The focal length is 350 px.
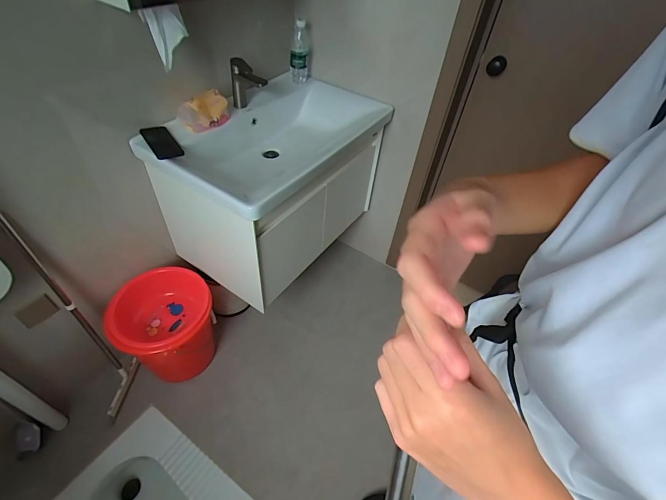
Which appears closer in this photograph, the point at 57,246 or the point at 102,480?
the point at 102,480

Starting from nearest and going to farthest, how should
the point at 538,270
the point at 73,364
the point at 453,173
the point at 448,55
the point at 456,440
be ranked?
the point at 456,440 → the point at 538,270 → the point at 448,55 → the point at 73,364 → the point at 453,173

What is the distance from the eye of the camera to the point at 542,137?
1.499 metres

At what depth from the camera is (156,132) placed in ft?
3.394

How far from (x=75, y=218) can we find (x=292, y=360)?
99.4 centimetres

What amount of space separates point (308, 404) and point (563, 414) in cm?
119.9

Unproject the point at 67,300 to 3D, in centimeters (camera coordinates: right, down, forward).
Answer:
(-80.0, 15.2, 105.2)

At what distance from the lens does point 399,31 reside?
1181 millimetres

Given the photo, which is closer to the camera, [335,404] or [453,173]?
[335,404]

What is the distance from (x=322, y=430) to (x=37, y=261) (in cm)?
108.0

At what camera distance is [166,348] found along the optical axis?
1105 millimetres

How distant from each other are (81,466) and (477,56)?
1.968m

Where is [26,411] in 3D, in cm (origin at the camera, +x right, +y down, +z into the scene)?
(-100.9, 53.3, 114.8)

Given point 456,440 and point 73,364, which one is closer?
point 456,440

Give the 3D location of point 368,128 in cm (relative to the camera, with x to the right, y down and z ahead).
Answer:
(12.4, -42.5, 122.1)

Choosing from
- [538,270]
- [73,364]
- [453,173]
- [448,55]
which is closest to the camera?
[538,270]

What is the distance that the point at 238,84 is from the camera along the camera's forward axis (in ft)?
3.740

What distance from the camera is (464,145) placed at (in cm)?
145.6

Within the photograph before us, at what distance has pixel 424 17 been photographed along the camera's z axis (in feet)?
3.930

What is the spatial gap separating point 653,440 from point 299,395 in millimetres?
1288

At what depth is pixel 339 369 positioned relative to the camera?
4.736 ft

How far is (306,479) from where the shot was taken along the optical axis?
1205 mm

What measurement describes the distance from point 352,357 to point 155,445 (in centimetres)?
78.4
